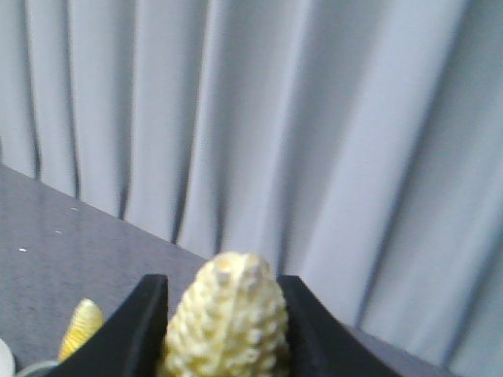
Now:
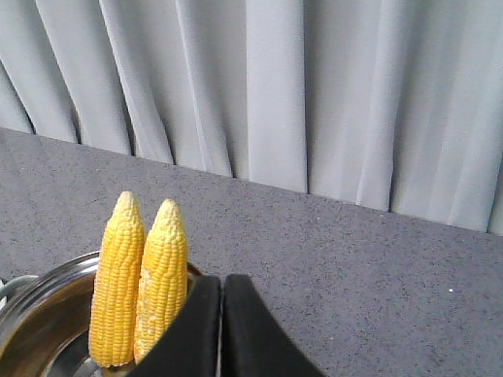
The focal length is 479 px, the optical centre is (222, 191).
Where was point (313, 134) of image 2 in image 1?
[382, 269]
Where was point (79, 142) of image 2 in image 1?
[121, 218]
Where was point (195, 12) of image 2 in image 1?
[292, 123]
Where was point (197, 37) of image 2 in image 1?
[286, 147]
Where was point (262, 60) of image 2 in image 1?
[350, 184]
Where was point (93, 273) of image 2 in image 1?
out of view
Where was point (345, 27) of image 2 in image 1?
[447, 172]
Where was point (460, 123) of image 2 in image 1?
out of view
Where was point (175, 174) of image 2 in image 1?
hidden
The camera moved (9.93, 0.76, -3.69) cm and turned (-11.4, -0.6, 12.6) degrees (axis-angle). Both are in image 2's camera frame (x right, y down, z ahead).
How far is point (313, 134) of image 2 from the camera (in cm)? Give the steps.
Match in image 1: (382, 269)
Lens distortion: small
With the camera's turn undone = (382, 269) rotated by (11.4, 0.6, -12.6) degrees = (389, 137)
Disparity in x = 389 - 313 = 76 px
Pixels from centre = 389 - 222 = 167 px
Depth = (focal length * move right - pixels from centre * move ahead) / disparity = (479 * 9.93 - 167 * (-3.69)) / 76 = (4756.47 - (-616.23)) / 76 = 5372.7 / 76 = 70.7 cm
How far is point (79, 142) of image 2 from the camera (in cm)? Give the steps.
Match in image 1: (121, 218)
Lens distortion: small
With the camera's turn undone = (121, 218) rotated by (11.4, 0.6, -12.6) degrees = (124, 144)
Disparity in x = 124 - 79 = 45 px
Pixels from centre = 124 - 222 = -98 px
Depth = (focal length * move right - pixels from centre * move ahead) / disparity = (479 * 9.93 - (-98) * (-3.69)) / 45 = (4756.47 - 361.62) / 45 = 4394.85 / 45 = 97.7 cm
